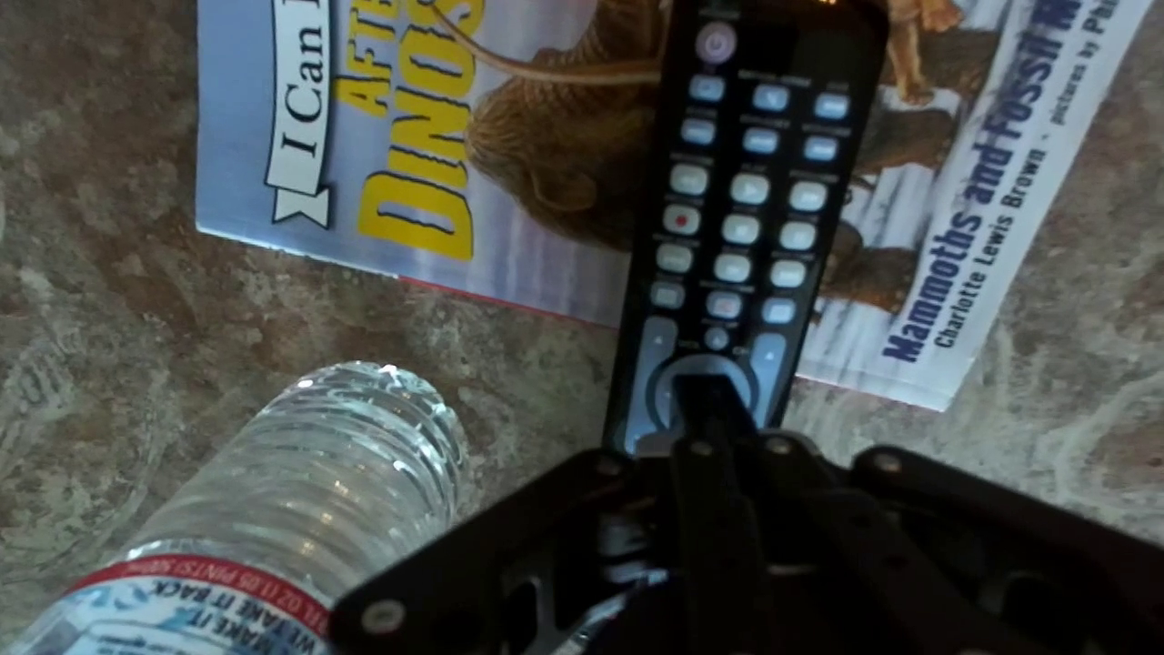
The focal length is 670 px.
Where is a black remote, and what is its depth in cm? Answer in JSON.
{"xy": [774, 62], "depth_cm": 14.6}
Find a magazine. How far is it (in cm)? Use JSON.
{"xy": [410, 160], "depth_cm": 18.8}
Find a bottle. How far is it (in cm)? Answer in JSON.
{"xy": [321, 497], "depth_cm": 15.0}
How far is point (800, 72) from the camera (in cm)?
14.6
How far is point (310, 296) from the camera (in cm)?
20.7
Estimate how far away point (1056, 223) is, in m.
0.185
